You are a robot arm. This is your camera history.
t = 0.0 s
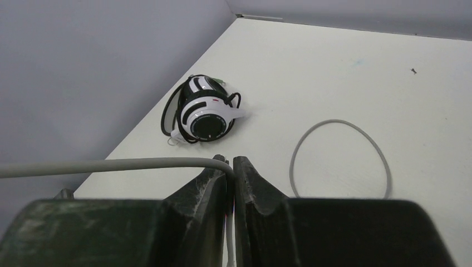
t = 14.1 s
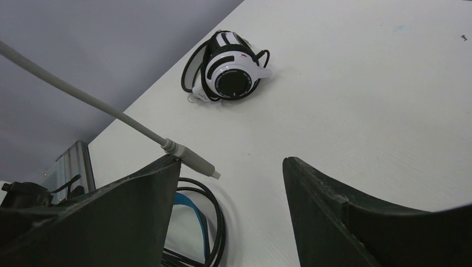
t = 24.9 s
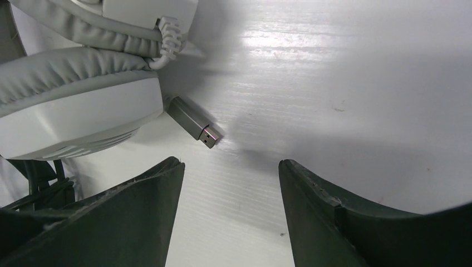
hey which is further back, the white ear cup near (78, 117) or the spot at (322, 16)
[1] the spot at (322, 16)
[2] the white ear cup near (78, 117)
[1]
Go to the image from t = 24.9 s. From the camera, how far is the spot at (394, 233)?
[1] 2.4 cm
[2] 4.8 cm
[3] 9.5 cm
[2]
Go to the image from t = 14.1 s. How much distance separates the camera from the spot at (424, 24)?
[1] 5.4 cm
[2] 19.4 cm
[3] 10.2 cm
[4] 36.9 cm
[4]
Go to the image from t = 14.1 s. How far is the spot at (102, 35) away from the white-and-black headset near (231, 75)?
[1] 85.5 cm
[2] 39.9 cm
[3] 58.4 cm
[2]
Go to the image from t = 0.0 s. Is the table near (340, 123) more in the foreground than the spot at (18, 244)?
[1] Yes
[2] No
[2]
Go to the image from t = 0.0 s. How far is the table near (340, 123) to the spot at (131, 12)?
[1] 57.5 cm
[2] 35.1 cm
[1]
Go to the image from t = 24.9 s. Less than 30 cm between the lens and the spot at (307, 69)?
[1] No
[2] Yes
[2]
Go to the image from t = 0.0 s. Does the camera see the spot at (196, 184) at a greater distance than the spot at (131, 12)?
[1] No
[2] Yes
[1]
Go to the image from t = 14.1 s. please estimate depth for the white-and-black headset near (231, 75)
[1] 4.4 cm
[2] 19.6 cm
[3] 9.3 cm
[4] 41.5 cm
[4]
